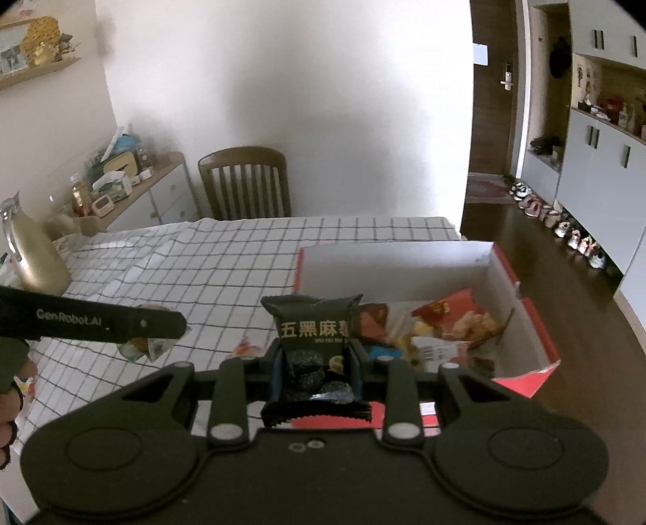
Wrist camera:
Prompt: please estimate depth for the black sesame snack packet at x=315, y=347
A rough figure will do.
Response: 129 mm

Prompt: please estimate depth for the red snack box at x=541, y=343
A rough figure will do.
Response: 249 mm

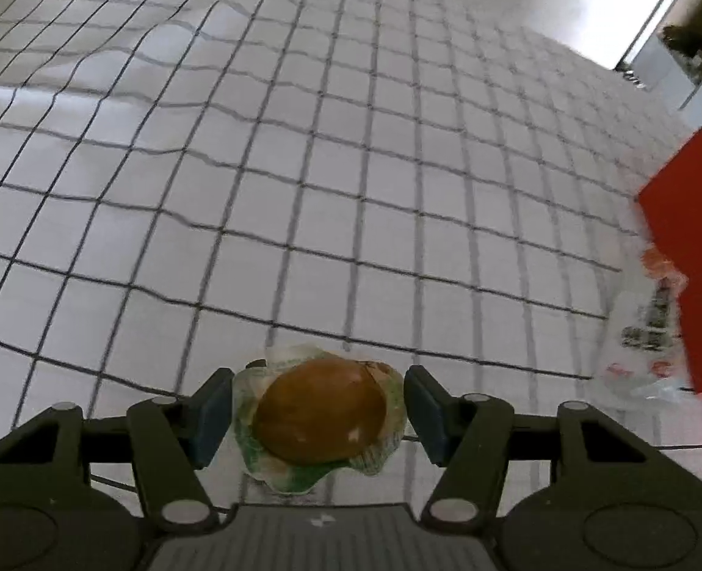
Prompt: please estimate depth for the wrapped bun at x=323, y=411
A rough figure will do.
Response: 133 mm

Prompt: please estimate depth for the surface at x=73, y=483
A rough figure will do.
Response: 59 mm

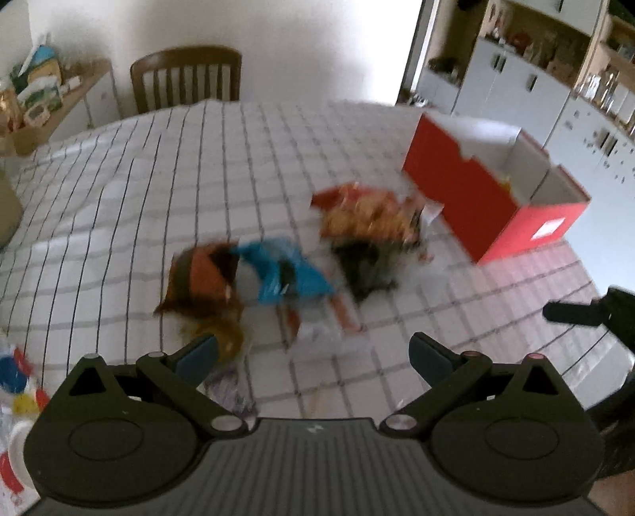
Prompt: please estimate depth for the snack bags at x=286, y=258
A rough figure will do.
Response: 250 mm

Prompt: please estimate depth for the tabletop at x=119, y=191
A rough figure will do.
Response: 361 mm

